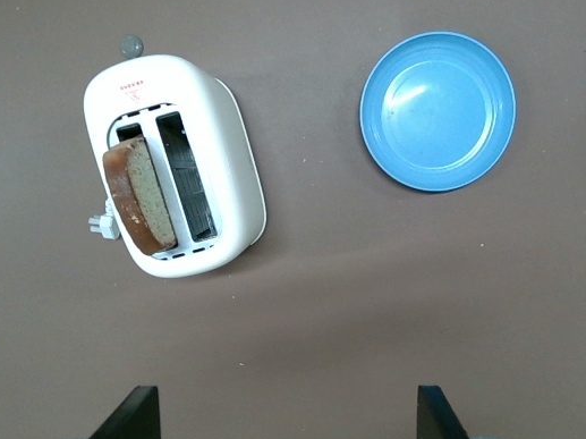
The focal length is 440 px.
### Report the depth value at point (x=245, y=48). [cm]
Around 58.0 cm

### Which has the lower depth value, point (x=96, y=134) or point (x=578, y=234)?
Point (x=96, y=134)

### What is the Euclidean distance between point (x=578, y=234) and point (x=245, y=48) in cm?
Around 51.5 cm

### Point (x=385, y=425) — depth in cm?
Around 63.2 cm

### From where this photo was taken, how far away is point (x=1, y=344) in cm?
Around 65.6 cm

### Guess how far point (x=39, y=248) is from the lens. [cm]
Around 63.4 cm

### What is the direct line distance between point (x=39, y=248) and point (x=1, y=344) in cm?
Around 15.7 cm

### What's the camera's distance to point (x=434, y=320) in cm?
Around 60.8 cm

